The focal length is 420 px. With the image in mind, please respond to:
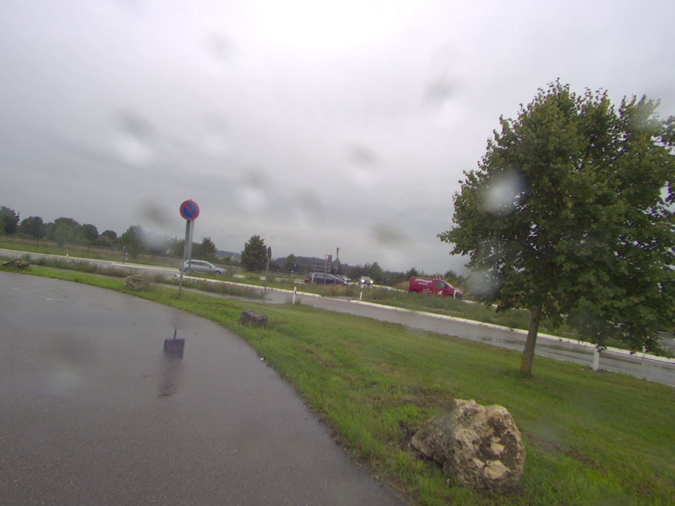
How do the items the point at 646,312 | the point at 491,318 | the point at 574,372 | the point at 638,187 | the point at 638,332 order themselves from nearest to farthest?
the point at 646,312 → the point at 638,187 → the point at 638,332 → the point at 574,372 → the point at 491,318

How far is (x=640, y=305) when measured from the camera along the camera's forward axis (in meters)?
7.62

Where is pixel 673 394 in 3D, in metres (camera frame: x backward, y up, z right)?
(-9.93, -3.18, 7.80)

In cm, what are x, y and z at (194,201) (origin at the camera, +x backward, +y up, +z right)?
(-1238, 148, -431)

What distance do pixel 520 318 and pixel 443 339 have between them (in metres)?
12.1

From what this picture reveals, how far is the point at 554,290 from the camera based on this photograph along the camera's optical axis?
773 cm

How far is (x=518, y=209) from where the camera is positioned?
27.2 feet

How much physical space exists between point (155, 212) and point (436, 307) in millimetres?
22623

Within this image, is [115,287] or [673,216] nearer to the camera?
[673,216]

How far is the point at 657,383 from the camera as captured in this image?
35.7ft

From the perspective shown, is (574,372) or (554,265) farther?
(574,372)

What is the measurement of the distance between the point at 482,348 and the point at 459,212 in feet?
25.5

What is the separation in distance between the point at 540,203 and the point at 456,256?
212cm

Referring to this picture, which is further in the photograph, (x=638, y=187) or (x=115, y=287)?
(x=115, y=287)

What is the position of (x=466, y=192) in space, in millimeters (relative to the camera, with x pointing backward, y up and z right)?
(-8524, 1159, 2581)

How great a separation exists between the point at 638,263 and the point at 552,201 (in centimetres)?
238

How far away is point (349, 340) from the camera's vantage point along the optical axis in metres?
7.89

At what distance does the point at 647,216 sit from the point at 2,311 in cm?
1146

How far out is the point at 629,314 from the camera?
7014 millimetres

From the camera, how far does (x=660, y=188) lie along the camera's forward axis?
8.40 meters

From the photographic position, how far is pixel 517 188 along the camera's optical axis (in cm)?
772

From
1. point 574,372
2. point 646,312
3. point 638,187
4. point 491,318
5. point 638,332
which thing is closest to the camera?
point 646,312

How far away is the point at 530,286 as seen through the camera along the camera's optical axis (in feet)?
24.5
